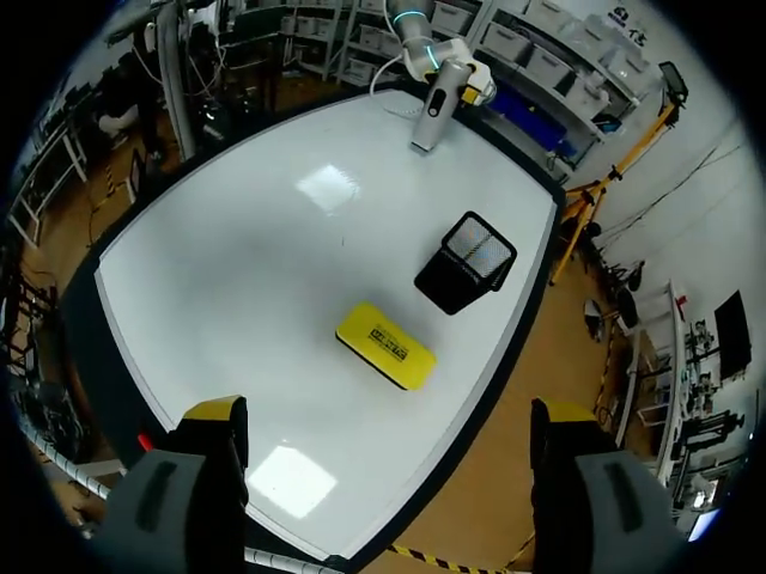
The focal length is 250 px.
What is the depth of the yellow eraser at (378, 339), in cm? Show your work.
Physical size ≈ 10.9 cm
Edge pixels: (347, 315), (426, 378)
Size in pixels = √((426 − 347)² + (378 − 315)²) = 101 px
Depth = focal length × physical size ÷ size in pixels = 250 × 10.9 ÷ 101 = 27.0 cm
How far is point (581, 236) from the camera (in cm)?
165.8
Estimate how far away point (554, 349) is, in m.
1.348
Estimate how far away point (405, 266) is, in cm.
34.1
